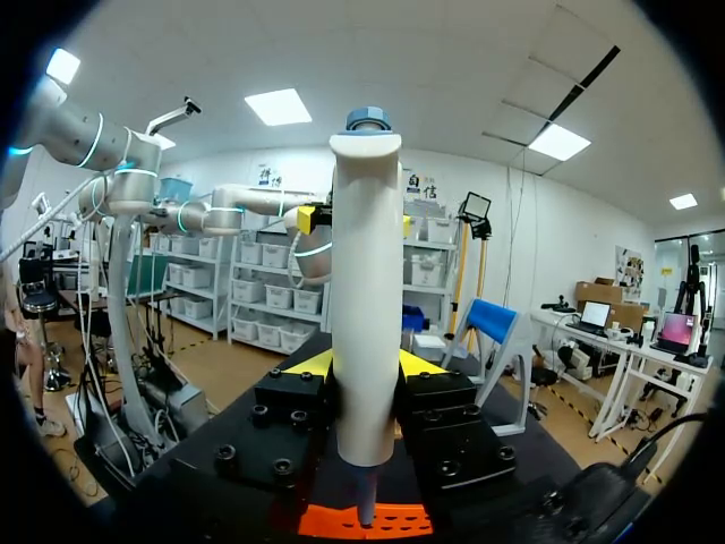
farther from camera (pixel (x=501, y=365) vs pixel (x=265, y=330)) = pixel (x=265, y=330)
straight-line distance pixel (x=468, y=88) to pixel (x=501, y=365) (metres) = 2.07
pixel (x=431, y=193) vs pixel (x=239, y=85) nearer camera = pixel (x=239, y=85)
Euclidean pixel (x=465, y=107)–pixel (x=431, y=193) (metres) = 1.16
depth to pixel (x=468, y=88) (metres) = 1.46
